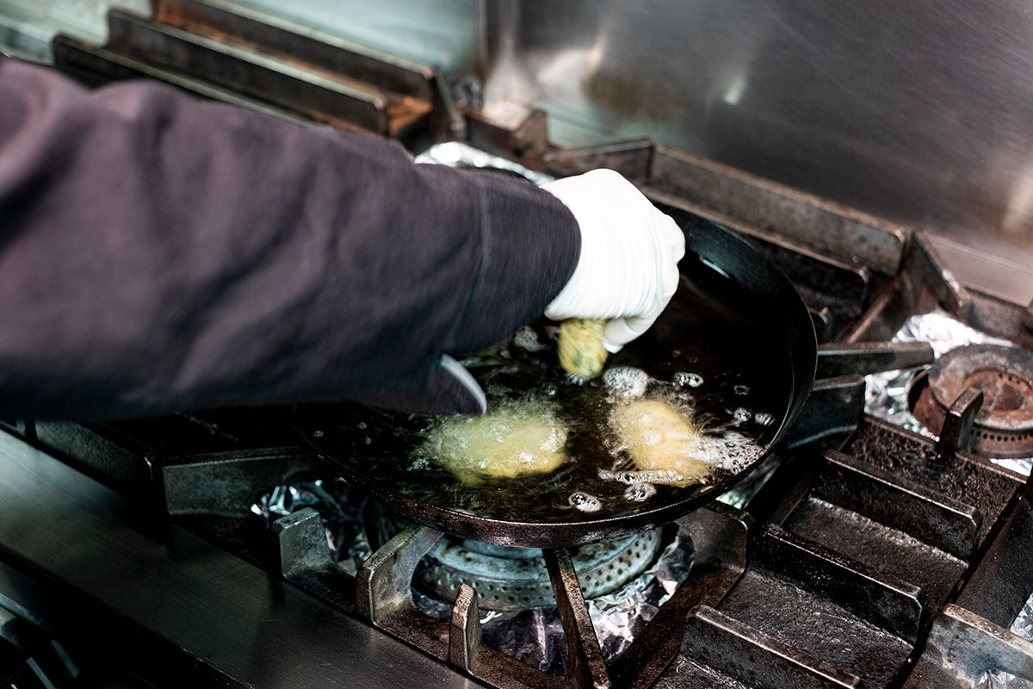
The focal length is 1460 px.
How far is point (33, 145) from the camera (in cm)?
62.4
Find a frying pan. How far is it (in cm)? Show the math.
Position in the image: (573, 501)
Endpoints: (383, 501), (809, 324)
Apparent size = sqrt((809 - 383)^2 + (501 - 324)^2) = 461 px
Physical size ≈ 28.2 cm
Distance from the camera = focal length * physical size / apparent size = 1460 * 28.2 / 461 = 89.3 cm
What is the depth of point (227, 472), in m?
0.894
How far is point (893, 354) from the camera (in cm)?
94.6
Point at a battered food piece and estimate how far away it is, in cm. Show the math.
Position in the image: (497, 443)
Endpoints: (417, 452), (566, 435)
Apparent size = sqrt((566 - 417)^2 + (452 - 435)^2) = 150 px
Physical size ≈ 8.9 cm
Distance from the camera = focal length * physical size / apparent size = 1460 * 8.9 / 150 = 86.6 cm
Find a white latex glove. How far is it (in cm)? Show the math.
Position in the image: (618, 257)
Endpoints: (605, 170), (630, 341)
Apparent size = sqrt((630 - 605)^2 + (341 - 170)^2) = 173 px
Physical size ≈ 10.0 cm
Distance from the camera = focal length * physical size / apparent size = 1460 * 10.0 / 173 = 84.4 cm
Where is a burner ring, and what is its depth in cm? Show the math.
Position in the image: (528, 569)
Endpoints: (413, 580), (655, 559)
Apparent size = sqrt((655 - 413)^2 + (580 - 559)^2) = 243 px
Physical size ≈ 14.8 cm
Distance from the camera = focal length * physical size / apparent size = 1460 * 14.8 / 243 = 88.9 cm
